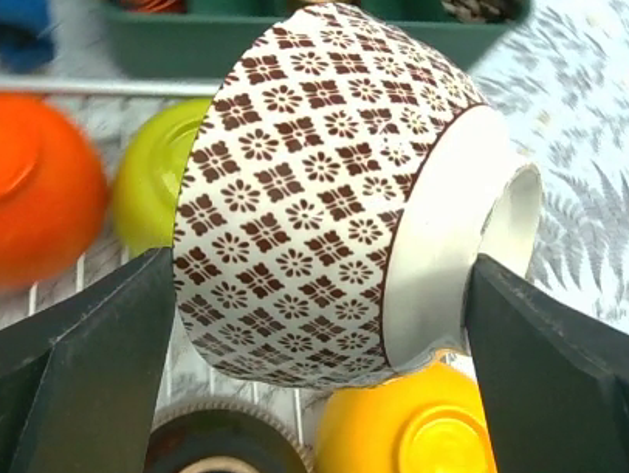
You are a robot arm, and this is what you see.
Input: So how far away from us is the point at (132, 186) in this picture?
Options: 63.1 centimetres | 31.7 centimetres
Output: 31.7 centimetres
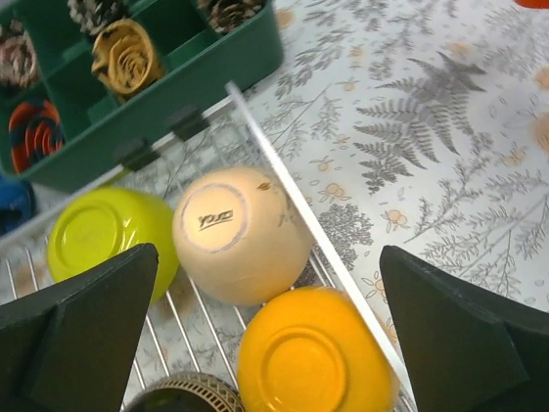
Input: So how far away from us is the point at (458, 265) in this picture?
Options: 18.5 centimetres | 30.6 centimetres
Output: 30.6 centimetres
